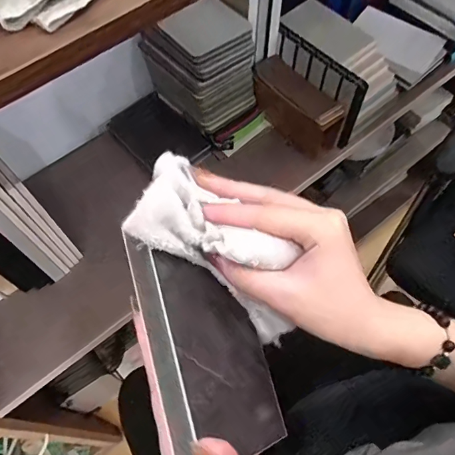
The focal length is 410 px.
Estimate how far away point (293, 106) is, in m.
0.628
